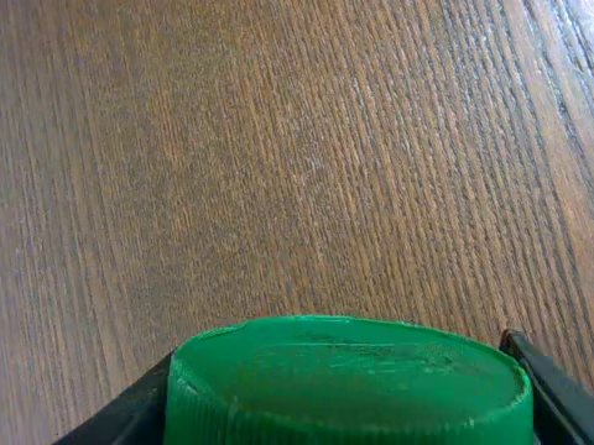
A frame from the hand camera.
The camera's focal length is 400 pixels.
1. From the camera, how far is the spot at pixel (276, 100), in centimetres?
About 12.9 cm.
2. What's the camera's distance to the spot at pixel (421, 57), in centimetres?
About 11.1 cm.
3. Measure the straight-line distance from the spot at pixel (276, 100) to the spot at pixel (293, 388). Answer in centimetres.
About 9.2 cm.
